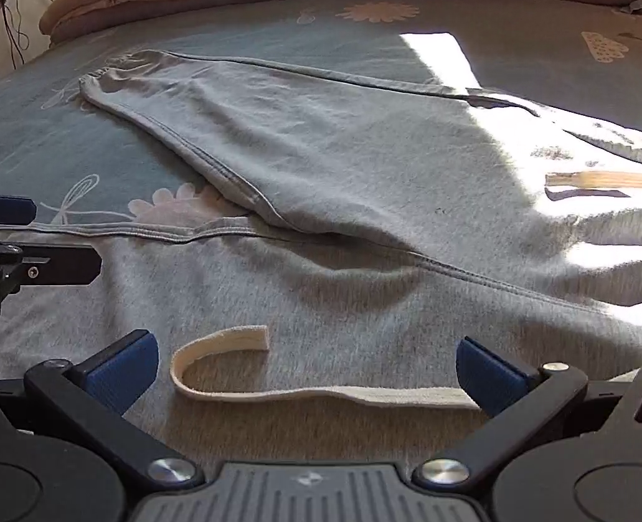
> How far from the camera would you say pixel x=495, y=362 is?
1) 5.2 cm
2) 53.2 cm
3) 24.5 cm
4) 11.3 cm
4)
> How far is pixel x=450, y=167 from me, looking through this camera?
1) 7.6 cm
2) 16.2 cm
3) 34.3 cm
3)
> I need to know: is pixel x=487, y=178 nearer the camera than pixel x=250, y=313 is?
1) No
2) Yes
1)
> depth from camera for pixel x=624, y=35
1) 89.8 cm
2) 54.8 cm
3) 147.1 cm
2)
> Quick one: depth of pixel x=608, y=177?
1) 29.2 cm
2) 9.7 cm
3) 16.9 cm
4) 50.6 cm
1)
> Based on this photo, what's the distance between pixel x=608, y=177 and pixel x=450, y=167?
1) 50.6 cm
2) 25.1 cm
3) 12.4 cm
3)
